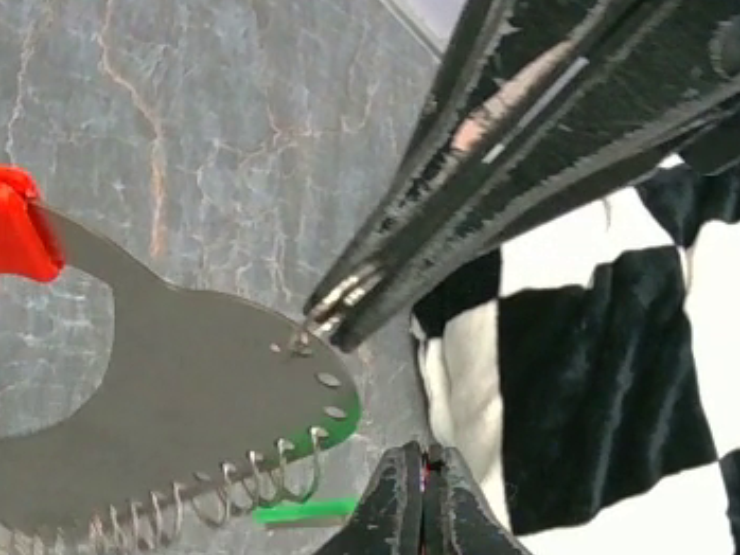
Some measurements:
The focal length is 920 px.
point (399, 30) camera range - 0.726 metres
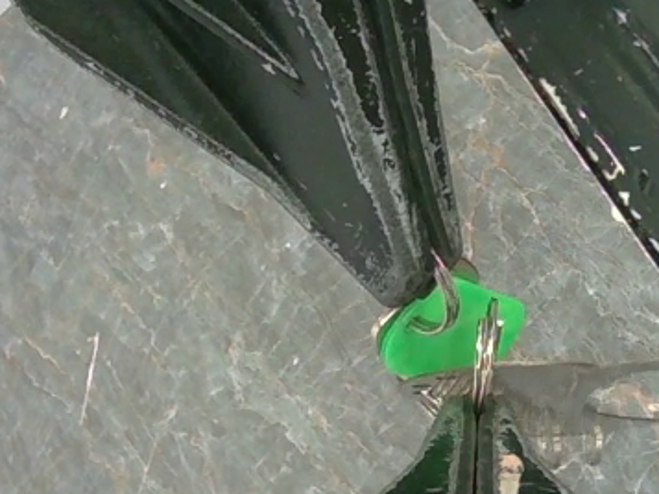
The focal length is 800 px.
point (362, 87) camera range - 0.112 metres
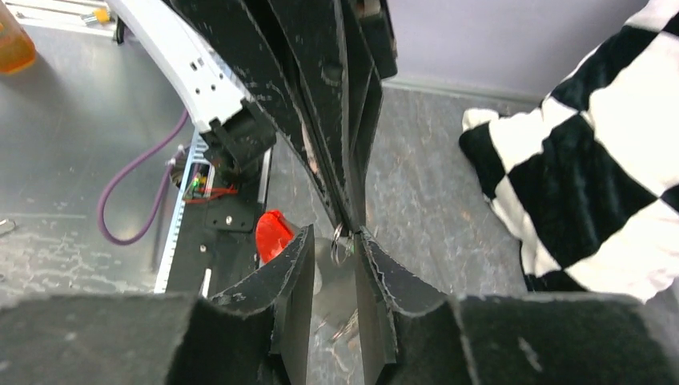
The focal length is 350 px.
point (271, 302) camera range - 0.074 metres
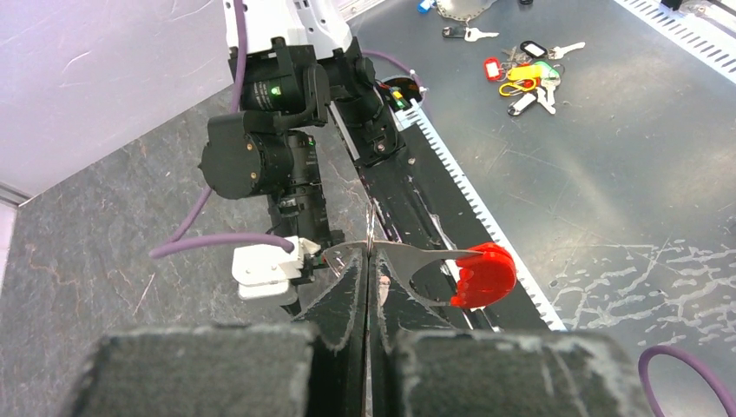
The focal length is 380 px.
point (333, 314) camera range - 0.084 metres
